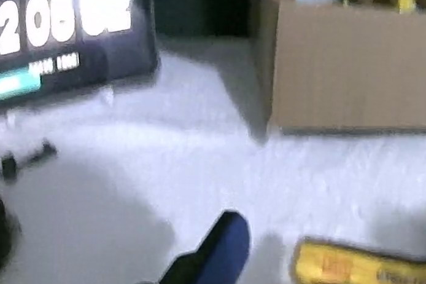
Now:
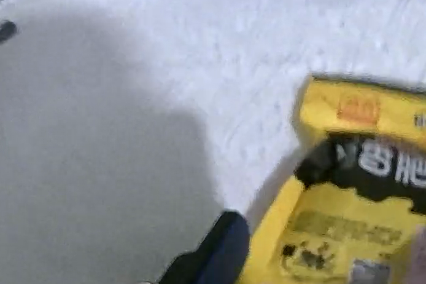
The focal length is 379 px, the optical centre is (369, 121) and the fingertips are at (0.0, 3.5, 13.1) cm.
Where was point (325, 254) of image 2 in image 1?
out of view
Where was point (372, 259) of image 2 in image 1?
out of view
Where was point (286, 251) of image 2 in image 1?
out of view
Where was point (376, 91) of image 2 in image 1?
[350, 252]
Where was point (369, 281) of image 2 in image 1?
out of view
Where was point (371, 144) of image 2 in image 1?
out of view
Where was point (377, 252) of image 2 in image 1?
out of view
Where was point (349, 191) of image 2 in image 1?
out of view
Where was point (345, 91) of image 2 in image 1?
[327, 252]
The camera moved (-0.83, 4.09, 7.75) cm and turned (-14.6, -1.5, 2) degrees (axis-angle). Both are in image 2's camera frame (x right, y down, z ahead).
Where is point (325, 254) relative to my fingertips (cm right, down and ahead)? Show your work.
Same point in image 1: out of view, so can't triangulate
Depth: about 12.4 cm
Right of the camera: about -1.5 cm
Down from the camera: about 4.6 cm
Offset = (right, down, depth) - fingertips = (-1.5, 4.6, 12.4) - (0.0, 3.5, 13.1) = (-1.5, 1.1, -0.7) cm
Would the fingertips close on that exact spot? yes
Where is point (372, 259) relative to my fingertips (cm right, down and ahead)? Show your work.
Same point in image 1: out of view, so can't triangulate
Depth: about 12.5 cm
Right of the camera: about 0.1 cm
Down from the camera: about 4.8 cm
Offset = (right, down, depth) - fingertips = (0.1, 4.8, 12.5) - (0.0, 3.5, 13.1) = (0.1, 1.3, -0.6) cm
Would the fingertips close on that exact spot? maybe
